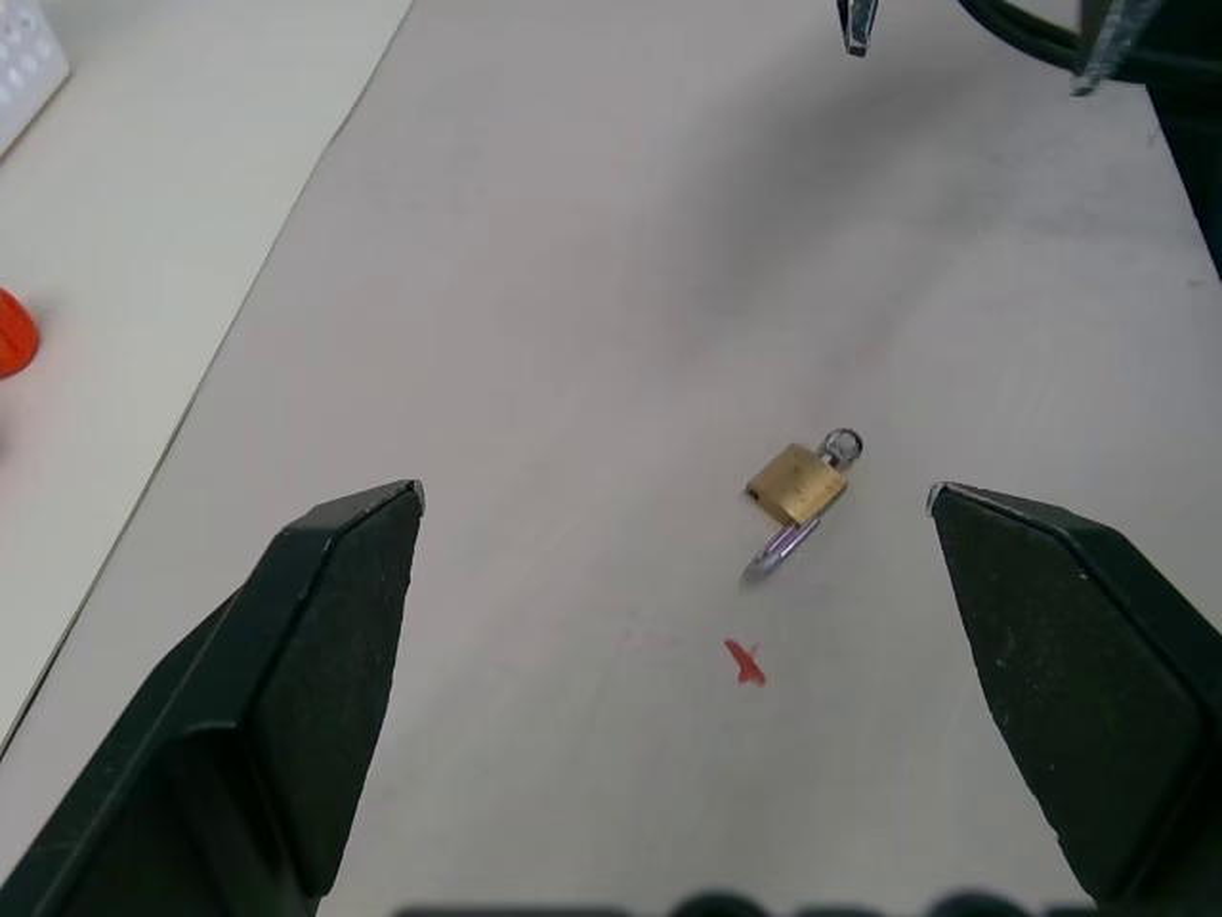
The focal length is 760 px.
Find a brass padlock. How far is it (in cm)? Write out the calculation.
Pixel: (799, 486)
Endpoints: (766, 467), (820, 522)
Apparent span = sqrt((820 - 766)^2 + (522 - 467)^2) = 77 px
Physical span ≈ 2.4 cm
Distance from the camera = focal length * physical span / apparent span = 760 * 2.4 / 77 = 23.7 cm
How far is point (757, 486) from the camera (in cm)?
24.1
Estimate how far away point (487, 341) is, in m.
0.289
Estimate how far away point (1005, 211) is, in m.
0.300
